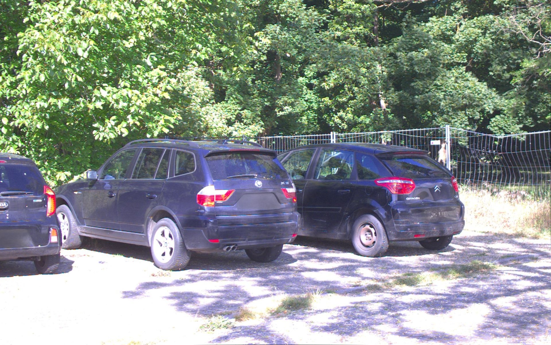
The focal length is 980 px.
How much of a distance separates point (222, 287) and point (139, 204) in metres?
2.33

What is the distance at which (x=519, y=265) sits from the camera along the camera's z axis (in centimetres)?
1419

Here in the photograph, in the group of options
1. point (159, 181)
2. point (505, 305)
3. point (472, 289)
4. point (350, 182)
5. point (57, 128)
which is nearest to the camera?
point (505, 305)

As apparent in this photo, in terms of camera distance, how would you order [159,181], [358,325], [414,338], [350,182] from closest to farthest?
[414,338]
[358,325]
[159,181]
[350,182]

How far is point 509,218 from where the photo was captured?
19.6 meters

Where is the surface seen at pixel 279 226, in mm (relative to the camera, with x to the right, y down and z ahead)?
(72, 723, 12559)

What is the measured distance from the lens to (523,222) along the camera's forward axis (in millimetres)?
19238

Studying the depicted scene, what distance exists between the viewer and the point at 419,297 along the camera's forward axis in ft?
35.0

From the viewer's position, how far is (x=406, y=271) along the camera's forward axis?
1320 cm

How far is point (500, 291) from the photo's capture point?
36.7 feet

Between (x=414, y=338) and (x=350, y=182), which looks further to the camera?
(x=350, y=182)

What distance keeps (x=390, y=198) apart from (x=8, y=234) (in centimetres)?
550

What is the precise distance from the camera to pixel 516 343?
26.5 ft

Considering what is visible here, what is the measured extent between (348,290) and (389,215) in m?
2.87

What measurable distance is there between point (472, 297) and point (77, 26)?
10.2 meters

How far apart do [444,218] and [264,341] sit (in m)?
6.58

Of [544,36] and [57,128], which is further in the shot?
[544,36]

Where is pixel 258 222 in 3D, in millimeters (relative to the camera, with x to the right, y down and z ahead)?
(-196, 668, 12378)

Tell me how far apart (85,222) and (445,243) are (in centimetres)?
551

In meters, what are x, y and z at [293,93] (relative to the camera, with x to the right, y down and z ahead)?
(0.77, -2.90, 37.98)

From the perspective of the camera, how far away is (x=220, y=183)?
1214 cm

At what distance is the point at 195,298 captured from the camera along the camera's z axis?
1059cm

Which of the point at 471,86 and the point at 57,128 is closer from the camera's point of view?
the point at 57,128
